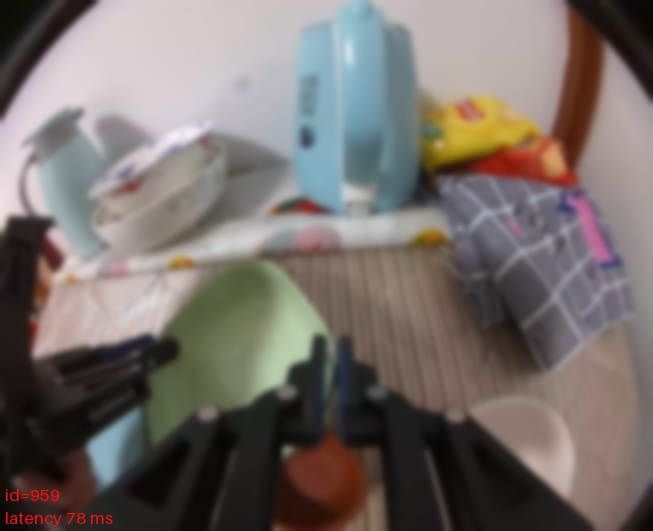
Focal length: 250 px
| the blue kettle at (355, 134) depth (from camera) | 14.2 cm |
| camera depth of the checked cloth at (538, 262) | 15.7 cm |
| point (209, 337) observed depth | 17.9 cm |
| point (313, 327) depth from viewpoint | 15.3 cm |
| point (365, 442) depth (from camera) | 6.4 cm |
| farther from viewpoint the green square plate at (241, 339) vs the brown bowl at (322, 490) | The green square plate |
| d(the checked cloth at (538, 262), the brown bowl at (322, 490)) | 23.6 cm |
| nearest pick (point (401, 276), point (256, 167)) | Point (401, 276) |
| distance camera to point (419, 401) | 15.6 cm |
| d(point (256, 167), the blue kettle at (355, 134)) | 27.0 cm |
